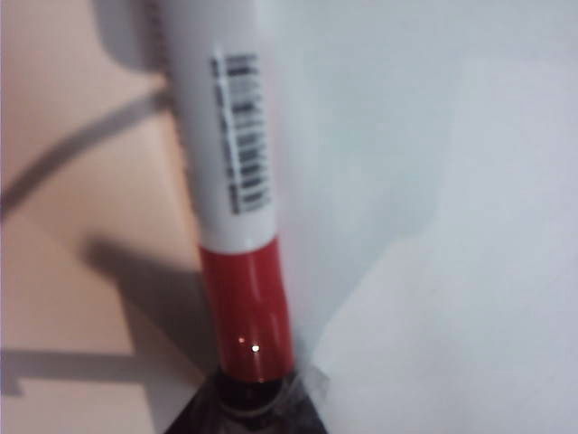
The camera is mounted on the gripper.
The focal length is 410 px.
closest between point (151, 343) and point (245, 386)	point (245, 386)
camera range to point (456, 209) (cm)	8.3
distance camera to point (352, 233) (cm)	8.7
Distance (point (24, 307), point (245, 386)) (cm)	6.1
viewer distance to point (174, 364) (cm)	10.6
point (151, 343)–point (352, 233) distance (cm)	5.8
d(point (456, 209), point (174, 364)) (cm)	7.8
